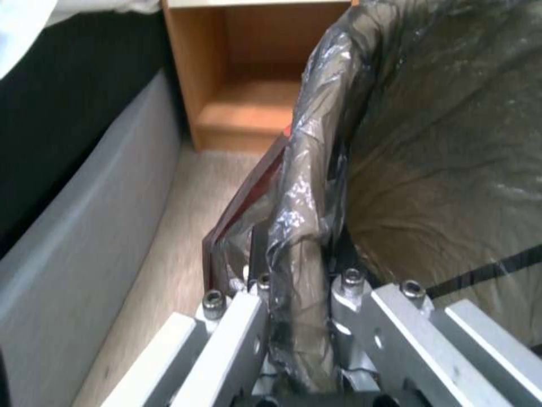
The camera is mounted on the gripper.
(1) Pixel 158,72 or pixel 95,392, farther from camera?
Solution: pixel 158,72
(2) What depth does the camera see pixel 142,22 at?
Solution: ~0.542 m
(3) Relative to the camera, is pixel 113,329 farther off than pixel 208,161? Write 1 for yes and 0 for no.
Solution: 0
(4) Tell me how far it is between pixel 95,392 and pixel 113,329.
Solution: ~0.080 m
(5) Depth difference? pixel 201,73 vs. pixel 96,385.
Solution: ~0.296 m
